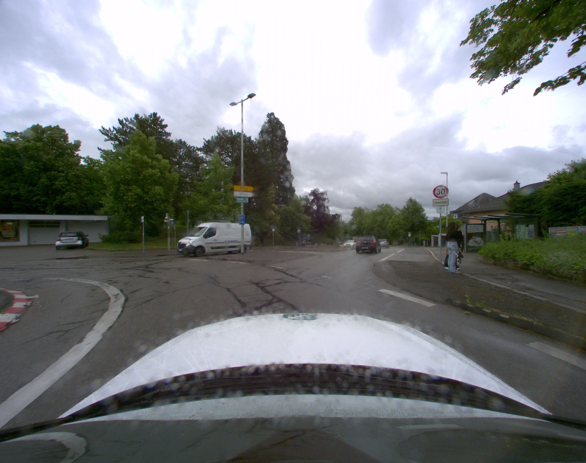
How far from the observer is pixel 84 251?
18.1m

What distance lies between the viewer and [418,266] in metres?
8.76

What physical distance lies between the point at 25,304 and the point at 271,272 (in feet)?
19.8

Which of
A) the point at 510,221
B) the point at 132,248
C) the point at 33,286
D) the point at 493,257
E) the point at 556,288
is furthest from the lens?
the point at 132,248

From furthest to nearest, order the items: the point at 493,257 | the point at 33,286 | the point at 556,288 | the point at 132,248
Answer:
the point at 132,248
the point at 493,257
the point at 33,286
the point at 556,288

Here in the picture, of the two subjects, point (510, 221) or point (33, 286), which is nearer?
point (33, 286)

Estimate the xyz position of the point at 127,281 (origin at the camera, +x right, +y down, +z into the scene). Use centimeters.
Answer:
(-541, 162, 700)

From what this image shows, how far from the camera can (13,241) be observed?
72.8 ft

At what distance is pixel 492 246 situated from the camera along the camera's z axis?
31.0ft

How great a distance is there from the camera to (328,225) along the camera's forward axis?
48995mm

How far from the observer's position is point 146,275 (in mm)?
8137

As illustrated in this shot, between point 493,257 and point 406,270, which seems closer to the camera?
point 406,270

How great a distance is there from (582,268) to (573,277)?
0.36 meters

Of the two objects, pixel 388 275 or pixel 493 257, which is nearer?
pixel 388 275

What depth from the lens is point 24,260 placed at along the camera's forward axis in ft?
45.7

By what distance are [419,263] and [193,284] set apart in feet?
30.2

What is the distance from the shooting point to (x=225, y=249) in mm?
16406

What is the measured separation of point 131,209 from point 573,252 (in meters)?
27.5

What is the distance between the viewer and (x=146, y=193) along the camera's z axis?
19.6 m

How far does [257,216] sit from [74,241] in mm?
18518

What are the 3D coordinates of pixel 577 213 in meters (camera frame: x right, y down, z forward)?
(15.41, -0.93, 12.07)

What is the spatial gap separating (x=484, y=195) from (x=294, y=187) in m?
44.0

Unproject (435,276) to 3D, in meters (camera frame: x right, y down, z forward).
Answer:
(4.22, 1.38, 6.67)
